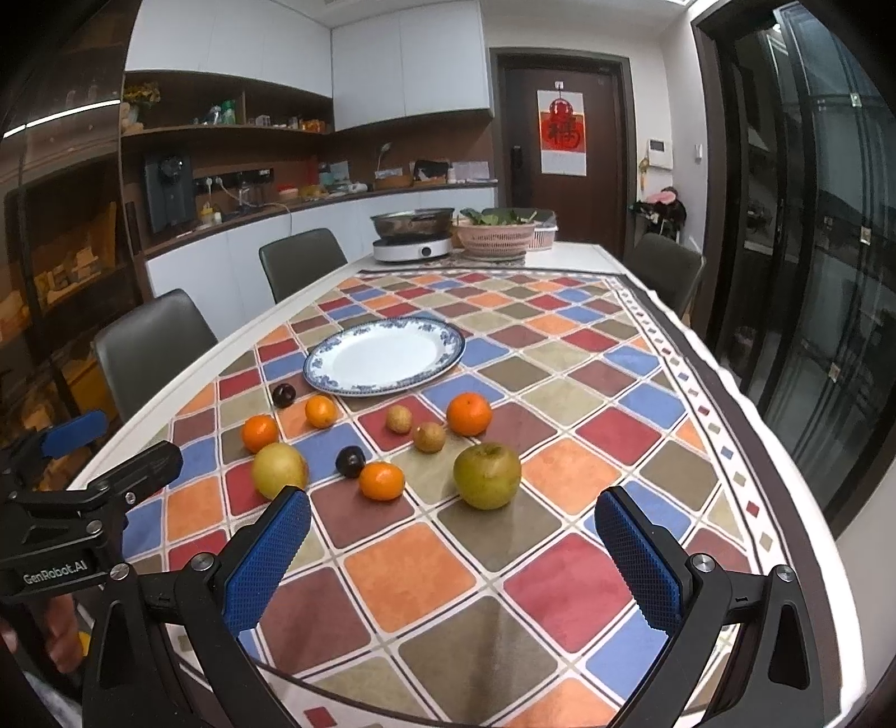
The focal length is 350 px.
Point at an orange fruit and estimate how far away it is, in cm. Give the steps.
Position in the image: (468, 415)
Edge pixels: (446, 414), (491, 414)
Size in pixels = 491 - 446 = 45 px
Actual size ≈ 4.1 cm
Depth = focal length * actual size / size in pixels = 350 * 4.1 / 45 = 31.9 cm
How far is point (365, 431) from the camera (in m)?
0.33
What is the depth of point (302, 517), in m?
0.10
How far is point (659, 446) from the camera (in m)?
0.28
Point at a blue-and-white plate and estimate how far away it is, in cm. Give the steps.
Position in the image: (390, 355)
Edge pixels: (304, 374), (465, 339)
Size in pixels = sqrt((465 - 304)^2 + (374 - 339)^2) = 165 px
Actual size ≈ 21.5 cm
Depth = focal length * actual size / size in pixels = 350 * 21.5 / 165 = 45.6 cm
